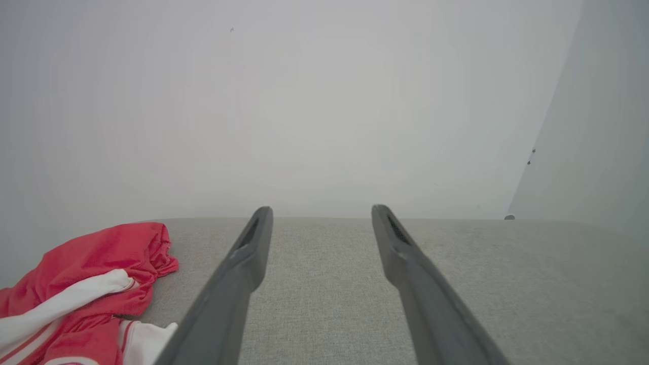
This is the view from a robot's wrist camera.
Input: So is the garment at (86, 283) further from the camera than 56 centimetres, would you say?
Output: nope
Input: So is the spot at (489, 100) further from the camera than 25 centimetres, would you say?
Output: yep
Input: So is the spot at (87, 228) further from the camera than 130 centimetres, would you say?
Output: nope
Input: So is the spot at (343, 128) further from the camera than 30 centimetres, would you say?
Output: yep
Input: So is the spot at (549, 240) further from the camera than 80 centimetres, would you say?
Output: nope
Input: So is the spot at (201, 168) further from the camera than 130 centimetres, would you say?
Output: nope
